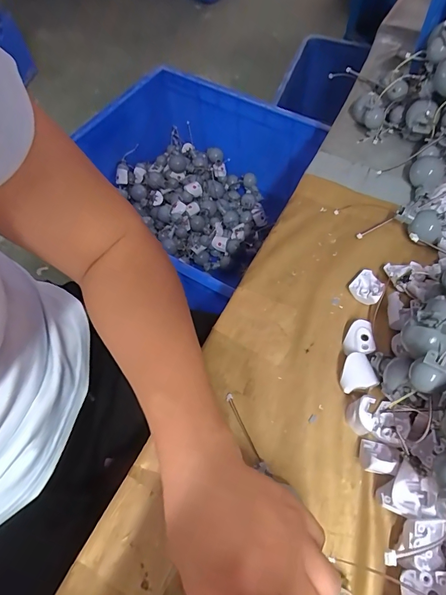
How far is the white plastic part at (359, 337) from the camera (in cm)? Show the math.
Edges: (359, 319), (359, 352)
Physical size ≈ 3.1 cm
Size in the image = 352 - 319 = 33 px
Focal length ≈ 380 px
Depth = focal length * physical size / size in the image = 380 * 3.1 / 33 = 35.7 cm
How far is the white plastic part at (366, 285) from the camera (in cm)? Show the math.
Edges: (355, 276), (379, 300)
Physical size ≈ 3.3 cm
Size in the image = sqrt((379 - 355)^2 + (300 - 276)^2) = 34 px
Depth = focal length * physical size / size in the image = 380 * 3.3 / 34 = 36.9 cm
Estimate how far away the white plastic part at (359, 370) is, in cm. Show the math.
Edges: (350, 353), (366, 389)
Physical size ≈ 3.4 cm
Size in the image = sqrt((366 - 350)^2 + (389 - 353)^2) = 39 px
Depth = focal length * physical size / size in the image = 380 * 3.4 / 39 = 33.1 cm
